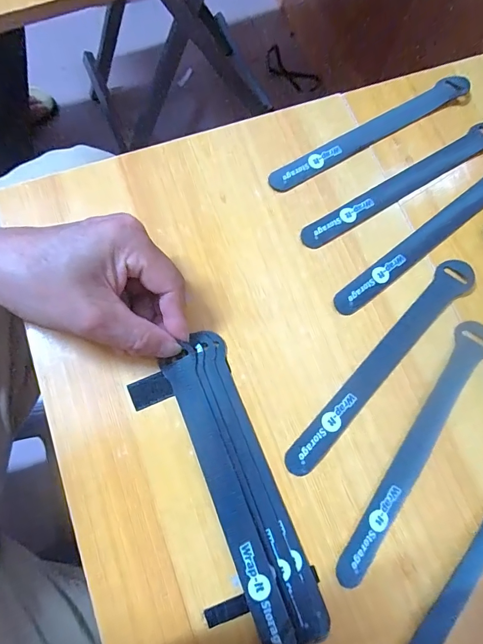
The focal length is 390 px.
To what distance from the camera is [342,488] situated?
254mm

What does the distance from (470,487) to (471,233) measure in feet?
0.620

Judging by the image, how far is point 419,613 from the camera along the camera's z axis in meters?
0.232

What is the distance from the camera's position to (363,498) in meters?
0.252

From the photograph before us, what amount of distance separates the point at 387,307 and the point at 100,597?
0.885 ft

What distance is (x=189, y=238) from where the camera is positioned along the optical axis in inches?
12.05

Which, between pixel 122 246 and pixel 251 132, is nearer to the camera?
pixel 122 246

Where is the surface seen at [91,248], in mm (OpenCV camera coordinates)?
(-84, -41, 220)

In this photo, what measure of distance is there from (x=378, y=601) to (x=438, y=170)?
321 millimetres

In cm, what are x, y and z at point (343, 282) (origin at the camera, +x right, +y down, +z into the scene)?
(7.7, -3.0, 29.1)

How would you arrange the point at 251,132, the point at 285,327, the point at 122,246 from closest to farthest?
the point at 122,246 < the point at 285,327 < the point at 251,132

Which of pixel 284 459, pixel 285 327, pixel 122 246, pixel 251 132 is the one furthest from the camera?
pixel 251 132

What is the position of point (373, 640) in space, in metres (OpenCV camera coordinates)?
(0.080, 0.192, 0.230)

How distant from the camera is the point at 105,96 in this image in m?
0.953

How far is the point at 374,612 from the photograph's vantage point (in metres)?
0.234

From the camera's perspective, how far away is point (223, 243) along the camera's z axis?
0.305 meters

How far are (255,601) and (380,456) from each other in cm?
11.8

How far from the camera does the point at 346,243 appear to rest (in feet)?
0.987

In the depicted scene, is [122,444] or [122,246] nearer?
[122,246]

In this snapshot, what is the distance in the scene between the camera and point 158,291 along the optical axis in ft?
0.794

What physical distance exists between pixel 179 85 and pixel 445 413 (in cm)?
103.2

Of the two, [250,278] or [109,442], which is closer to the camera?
[109,442]

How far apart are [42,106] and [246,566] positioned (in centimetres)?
105.9
